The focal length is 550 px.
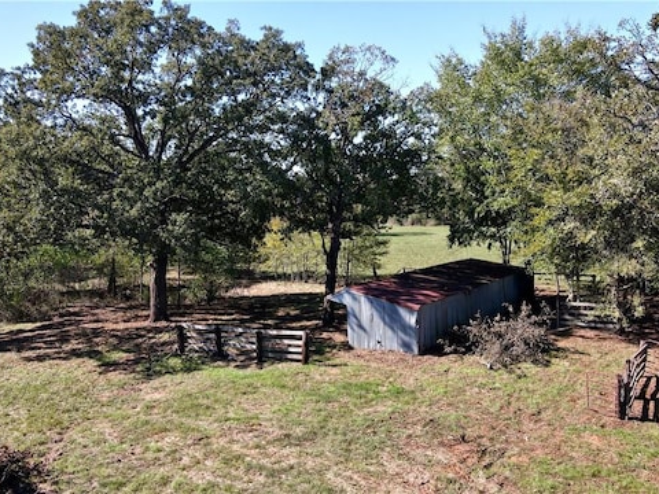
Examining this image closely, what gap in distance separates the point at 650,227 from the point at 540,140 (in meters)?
6.02

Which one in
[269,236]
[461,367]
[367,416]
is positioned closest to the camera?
[367,416]

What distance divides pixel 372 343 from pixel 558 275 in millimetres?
7639

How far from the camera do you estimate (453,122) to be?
28.5 m

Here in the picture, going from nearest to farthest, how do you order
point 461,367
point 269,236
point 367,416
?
point 367,416 → point 461,367 → point 269,236

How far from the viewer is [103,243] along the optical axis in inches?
823

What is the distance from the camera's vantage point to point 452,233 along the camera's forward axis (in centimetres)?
2792

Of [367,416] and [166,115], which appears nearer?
[367,416]

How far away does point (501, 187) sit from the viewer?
77.0ft

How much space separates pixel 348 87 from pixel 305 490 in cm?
1483

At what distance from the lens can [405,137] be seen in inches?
815

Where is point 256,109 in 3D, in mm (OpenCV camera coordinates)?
(-2730, -5165, 20592)

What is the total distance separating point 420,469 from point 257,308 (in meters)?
17.7

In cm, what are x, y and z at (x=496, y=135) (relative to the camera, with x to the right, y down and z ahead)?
(831, -557, 2670)

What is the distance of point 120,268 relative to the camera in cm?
2946

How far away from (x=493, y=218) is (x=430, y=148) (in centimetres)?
725

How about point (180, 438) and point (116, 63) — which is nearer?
point (180, 438)

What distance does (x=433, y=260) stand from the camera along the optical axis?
46.8 meters

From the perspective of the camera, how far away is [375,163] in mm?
20419

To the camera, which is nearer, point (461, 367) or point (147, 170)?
point (461, 367)

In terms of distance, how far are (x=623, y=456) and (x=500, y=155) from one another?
18.0 metres

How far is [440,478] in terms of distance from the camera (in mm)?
9592

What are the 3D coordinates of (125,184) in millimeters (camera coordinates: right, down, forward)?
(-7191, -2211, 19731)
